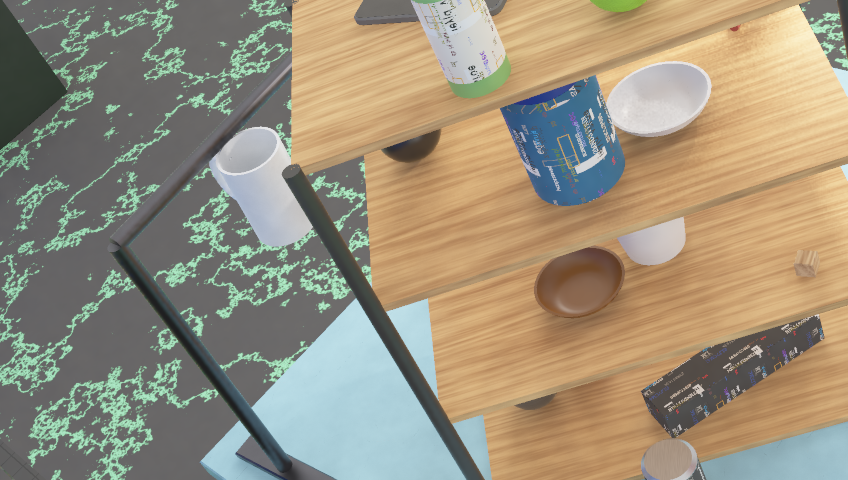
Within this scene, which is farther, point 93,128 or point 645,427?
point 93,128

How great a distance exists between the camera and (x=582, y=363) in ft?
4.06

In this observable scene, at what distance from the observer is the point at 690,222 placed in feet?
4.32

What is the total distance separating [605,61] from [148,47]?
298.4 centimetres

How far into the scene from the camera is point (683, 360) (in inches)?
55.82

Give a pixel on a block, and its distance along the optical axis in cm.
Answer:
(806, 263), 119.9 cm

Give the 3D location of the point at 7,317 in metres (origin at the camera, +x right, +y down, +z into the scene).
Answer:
(-1.010, 0.188, 3.100)

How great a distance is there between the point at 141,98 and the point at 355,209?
3.252 ft

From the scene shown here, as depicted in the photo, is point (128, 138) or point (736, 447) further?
point (128, 138)

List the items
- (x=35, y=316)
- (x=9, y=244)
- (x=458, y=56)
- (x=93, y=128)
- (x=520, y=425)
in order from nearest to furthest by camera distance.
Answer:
(x=458, y=56)
(x=520, y=425)
(x=35, y=316)
(x=9, y=244)
(x=93, y=128)

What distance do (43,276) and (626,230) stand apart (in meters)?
2.35

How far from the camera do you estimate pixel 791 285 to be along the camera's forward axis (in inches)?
47.70

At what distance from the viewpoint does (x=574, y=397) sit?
56.60 inches

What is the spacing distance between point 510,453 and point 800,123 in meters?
0.51

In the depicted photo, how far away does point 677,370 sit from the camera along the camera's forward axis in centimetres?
136.0

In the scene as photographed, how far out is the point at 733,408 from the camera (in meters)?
1.35

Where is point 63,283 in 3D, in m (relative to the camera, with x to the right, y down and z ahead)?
(-0.877, 0.106, 3.113)

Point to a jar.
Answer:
(567, 142)

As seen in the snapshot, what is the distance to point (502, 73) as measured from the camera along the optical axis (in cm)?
100.1
